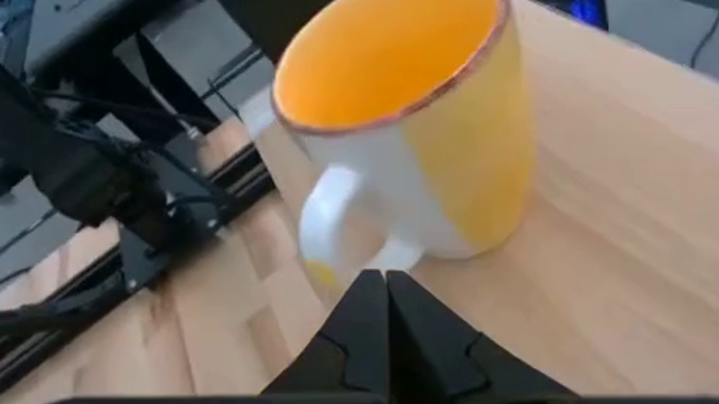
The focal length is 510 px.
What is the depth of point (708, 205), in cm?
19.6
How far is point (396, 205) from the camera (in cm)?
18.7
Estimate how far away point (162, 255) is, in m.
0.545
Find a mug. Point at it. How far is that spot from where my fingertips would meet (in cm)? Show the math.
Where the fingertips would meet: at (391, 289), depth ~ 10.9 cm
Mug: at (372, 81), depth ~ 20.7 cm
Ahead = object depth - fingertip depth = 20.7 - 10.9 = 9.8 cm
Right of the fingertips ~ 0.2 cm
Down from the fingertips ~ -6.9 cm
Distance = sqrt(ahead**2 + right**2 + down**2) = sqrt(9.8**2 + 0.2**2 + (-6.9)**2) = 12.0 cm
